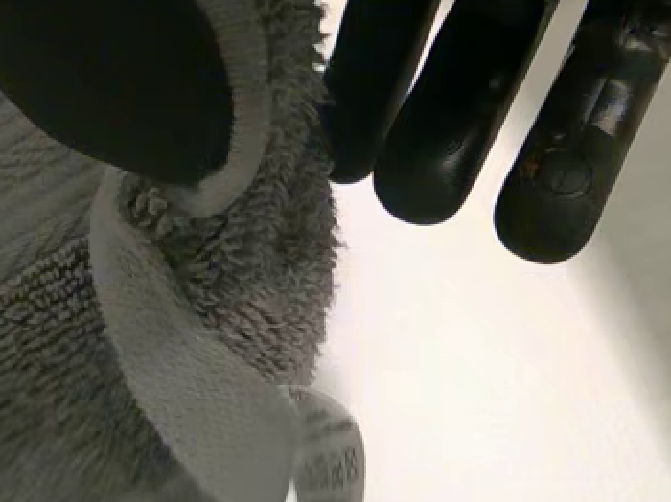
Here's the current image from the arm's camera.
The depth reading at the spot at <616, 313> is 0.584 m.
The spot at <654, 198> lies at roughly 0.610 m from the camera.
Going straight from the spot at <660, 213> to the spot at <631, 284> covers 0.064 m.
